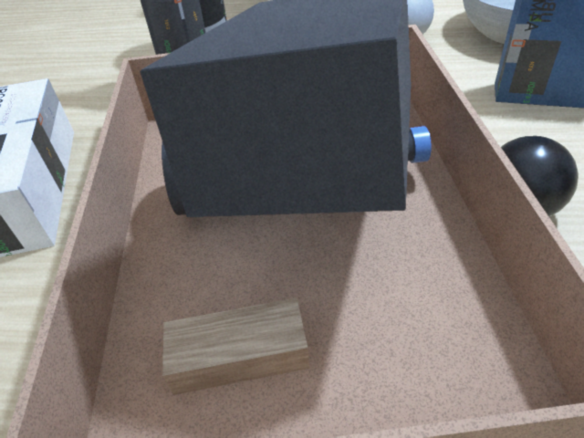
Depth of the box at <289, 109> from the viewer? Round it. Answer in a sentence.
It's about 9 inches away.
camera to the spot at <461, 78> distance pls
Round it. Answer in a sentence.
I'd say 22 inches.
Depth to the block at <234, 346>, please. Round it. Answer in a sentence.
It's 12 inches away.
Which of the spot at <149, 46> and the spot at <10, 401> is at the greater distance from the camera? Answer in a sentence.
The spot at <149, 46>, it's more distant.
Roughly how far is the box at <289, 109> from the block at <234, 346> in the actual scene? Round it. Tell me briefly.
Straight line: 6 inches.
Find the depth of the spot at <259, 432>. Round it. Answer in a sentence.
The camera is 11 inches from the spot at <259, 432>.
